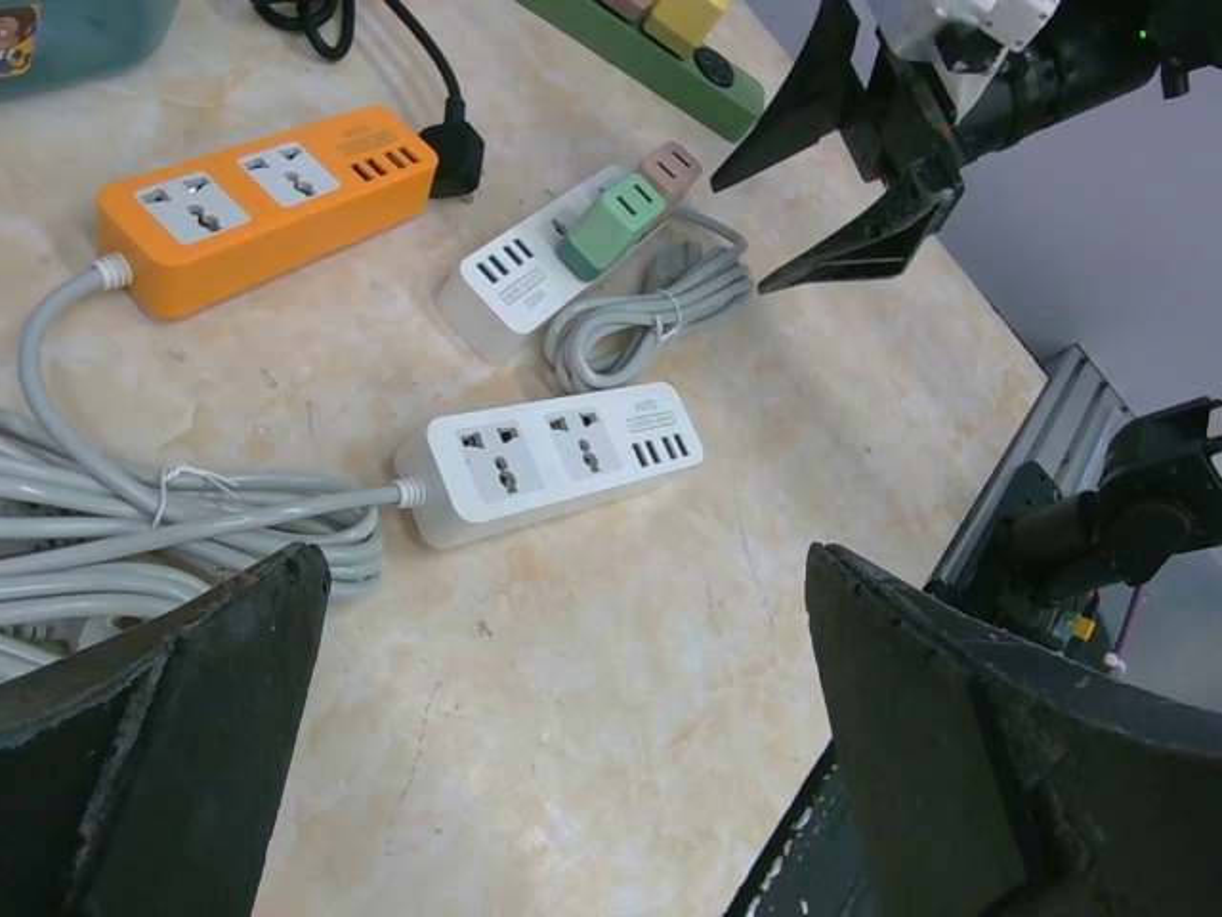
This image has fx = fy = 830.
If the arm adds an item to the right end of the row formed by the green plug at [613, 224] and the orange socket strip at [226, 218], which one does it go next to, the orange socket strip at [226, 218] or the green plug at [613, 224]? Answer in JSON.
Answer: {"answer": "the green plug"}
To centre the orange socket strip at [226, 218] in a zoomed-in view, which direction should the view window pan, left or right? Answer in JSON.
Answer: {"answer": "left"}
